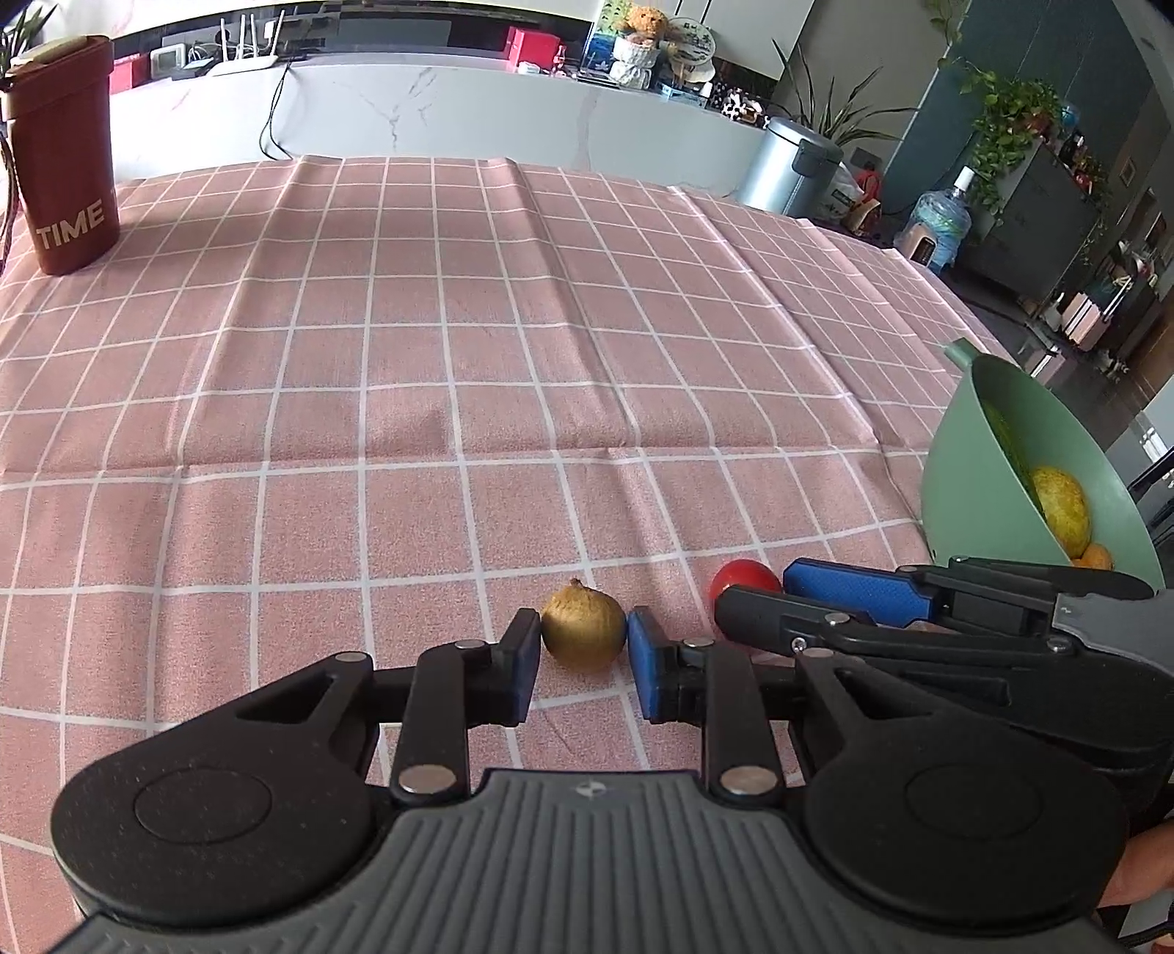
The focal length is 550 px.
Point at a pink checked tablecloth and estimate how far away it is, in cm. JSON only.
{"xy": [441, 382], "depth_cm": 23.3}
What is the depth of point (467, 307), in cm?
27.3
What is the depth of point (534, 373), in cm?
25.1
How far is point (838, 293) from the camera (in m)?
0.434
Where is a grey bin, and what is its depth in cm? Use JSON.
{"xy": [793, 166], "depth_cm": 131.7}
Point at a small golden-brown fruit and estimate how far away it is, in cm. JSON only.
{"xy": [584, 624], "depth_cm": 15.2}
